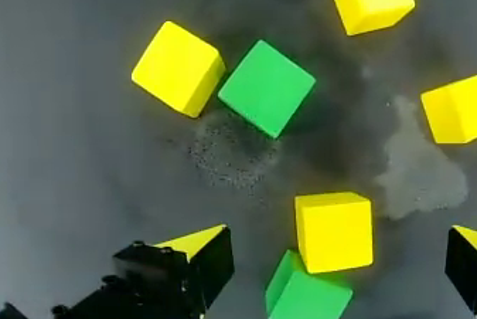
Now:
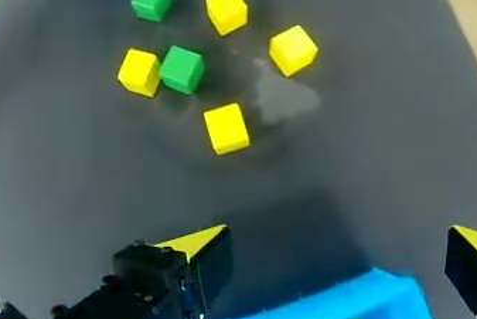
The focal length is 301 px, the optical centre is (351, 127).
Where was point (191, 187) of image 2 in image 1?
[247, 288]
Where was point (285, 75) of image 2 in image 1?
[436, 141]
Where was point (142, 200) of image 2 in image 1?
hidden
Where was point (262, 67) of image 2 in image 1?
[404, 114]
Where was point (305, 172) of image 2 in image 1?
[421, 290]
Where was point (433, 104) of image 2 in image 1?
out of view
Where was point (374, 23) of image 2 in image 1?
out of view
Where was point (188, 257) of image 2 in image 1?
on the gripper
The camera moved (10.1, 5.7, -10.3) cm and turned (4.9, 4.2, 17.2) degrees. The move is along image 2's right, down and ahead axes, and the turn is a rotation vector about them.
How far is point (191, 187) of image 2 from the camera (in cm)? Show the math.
Match in image 1: (247, 288)
Lens distortion: too large to triangulate
Depth ≈ 22.5 cm
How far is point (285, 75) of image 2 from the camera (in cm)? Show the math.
Match in image 1: (436, 141)
Lens distortion: small
Corrected for the turn = (436, 141) rotated by (-4.9, -4.2, -17.2) degrees = (417, 144)
Parallax in x = 417 - 285 = 132 px
Pixels from centre = 417 - 351 = 66 px
Depth = (focal length · move right - pixels from centre · move ahead) / parallax = (301 · 10.1 - 66 · (-10.3)) / 132 = (3040.1 - (-679.8)) / 132 = 3719.9 / 132 = 28.2 cm
